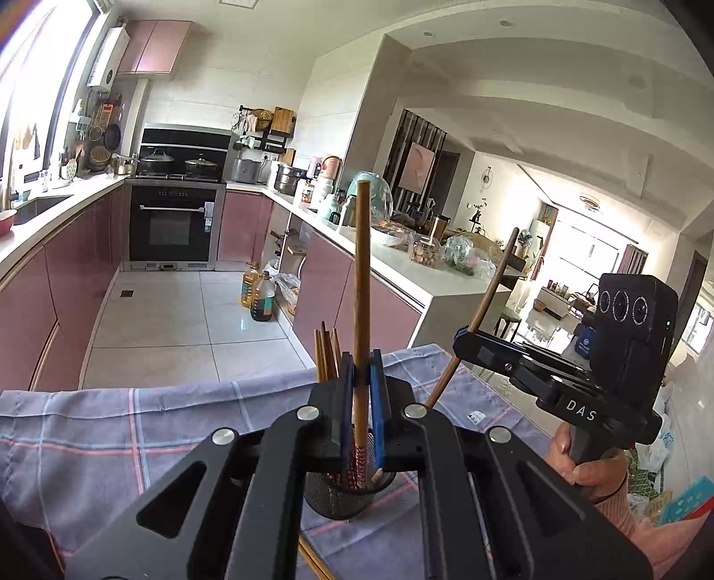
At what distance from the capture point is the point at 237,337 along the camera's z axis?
5.205 feet

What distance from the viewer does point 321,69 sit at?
2.069 meters

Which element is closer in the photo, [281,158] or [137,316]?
[137,316]

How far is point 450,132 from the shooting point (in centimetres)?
369.7

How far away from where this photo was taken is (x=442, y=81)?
2.153 m

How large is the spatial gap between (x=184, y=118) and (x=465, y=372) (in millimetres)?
2913

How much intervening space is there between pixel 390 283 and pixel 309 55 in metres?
2.817

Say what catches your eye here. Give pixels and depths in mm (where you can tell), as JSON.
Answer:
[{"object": "oven", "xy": [172, 227], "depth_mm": 1853}, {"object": "black mesh cup", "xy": [344, 495]}, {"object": "wooden chopstick", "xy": [359, 277]}]

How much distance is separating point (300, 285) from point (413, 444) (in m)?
1.528

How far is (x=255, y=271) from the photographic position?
6.082 ft

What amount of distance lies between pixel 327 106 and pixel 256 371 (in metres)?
2.078

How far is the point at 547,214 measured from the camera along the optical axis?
569.6cm

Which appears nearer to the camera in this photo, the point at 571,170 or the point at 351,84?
the point at 351,84

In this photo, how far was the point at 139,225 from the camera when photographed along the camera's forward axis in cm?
165.1

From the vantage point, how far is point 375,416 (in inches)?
3.18

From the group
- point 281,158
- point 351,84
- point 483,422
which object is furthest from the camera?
point 281,158

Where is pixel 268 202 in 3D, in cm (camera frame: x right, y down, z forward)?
(-73.9, -70.6, 209.6)

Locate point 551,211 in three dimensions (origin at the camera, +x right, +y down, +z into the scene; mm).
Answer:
(4949, -1994, 5589)
